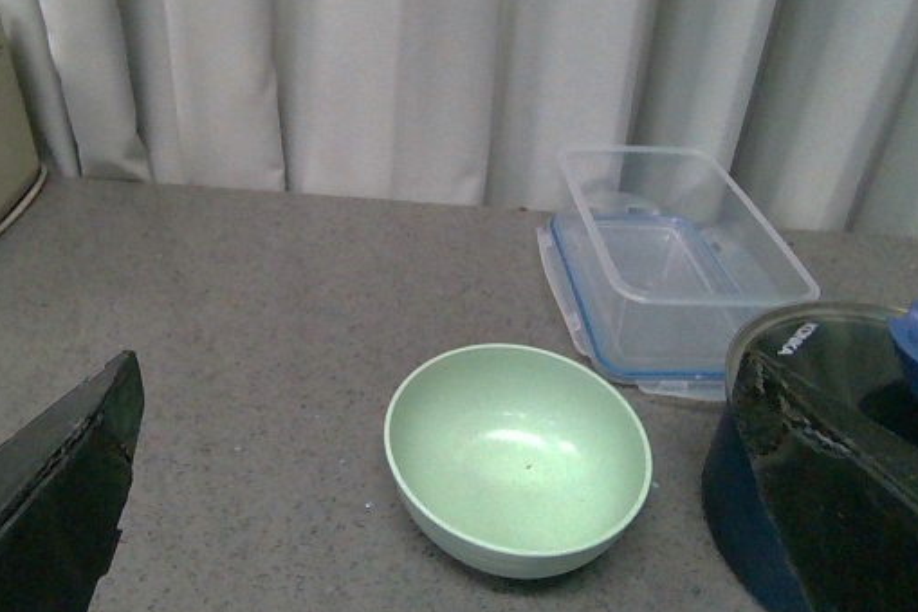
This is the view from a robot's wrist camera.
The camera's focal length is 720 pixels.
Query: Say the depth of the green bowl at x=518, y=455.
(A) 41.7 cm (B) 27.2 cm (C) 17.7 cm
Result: (A)
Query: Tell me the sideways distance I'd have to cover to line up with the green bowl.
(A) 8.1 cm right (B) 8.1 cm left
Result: (A)
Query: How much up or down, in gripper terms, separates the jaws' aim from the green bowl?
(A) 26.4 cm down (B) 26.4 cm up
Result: (A)
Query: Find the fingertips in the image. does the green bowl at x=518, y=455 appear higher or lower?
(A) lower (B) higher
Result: (A)
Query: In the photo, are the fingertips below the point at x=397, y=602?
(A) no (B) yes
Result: (A)
